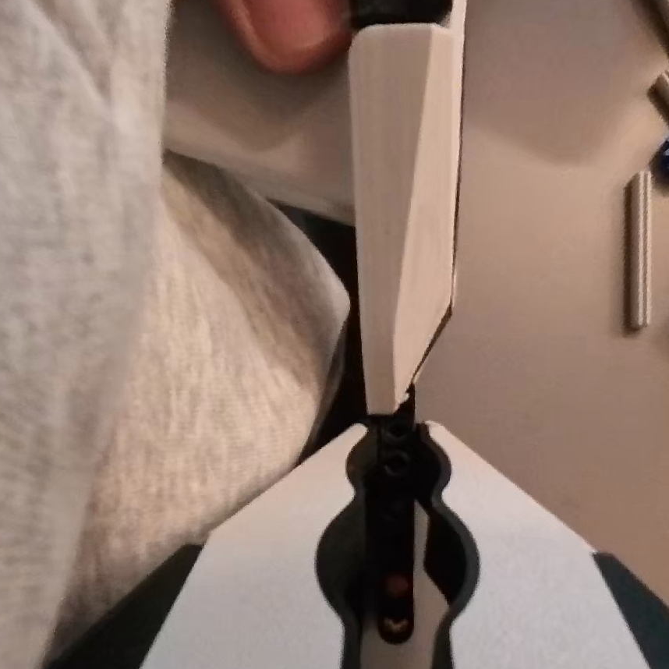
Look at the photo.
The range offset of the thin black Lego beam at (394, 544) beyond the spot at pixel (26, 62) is 5.3 centimeters.
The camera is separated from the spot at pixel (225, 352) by 12.1 centimeters.
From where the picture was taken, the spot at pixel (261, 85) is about 11.8 centimeters away.
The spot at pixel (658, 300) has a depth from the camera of 16.2 centimeters.
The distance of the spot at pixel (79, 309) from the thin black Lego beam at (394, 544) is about 8.0 centimeters.
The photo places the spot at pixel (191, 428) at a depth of 10.8 centimeters.
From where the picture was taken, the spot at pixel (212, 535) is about 9.4 centimeters away.
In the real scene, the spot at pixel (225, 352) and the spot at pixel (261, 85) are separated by 4.4 centimeters, point to point.
